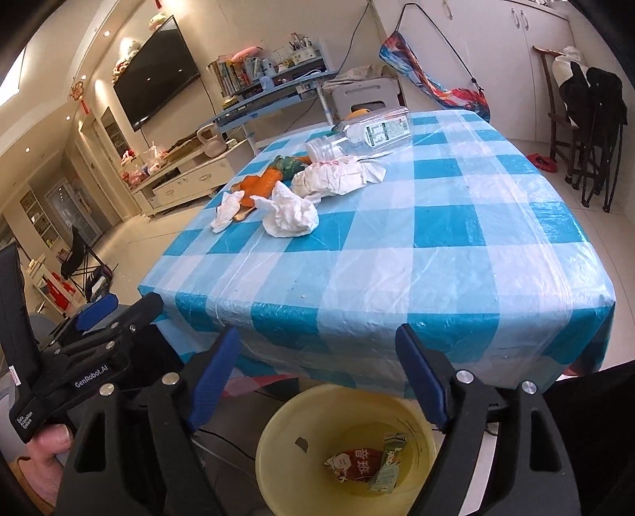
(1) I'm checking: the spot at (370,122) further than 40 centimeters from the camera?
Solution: No
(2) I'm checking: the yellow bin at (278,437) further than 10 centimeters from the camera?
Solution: Yes
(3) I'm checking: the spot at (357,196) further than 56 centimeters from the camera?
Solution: No
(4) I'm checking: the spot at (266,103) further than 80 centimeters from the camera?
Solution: Yes
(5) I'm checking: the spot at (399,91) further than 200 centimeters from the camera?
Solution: No
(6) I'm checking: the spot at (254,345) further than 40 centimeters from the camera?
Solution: No
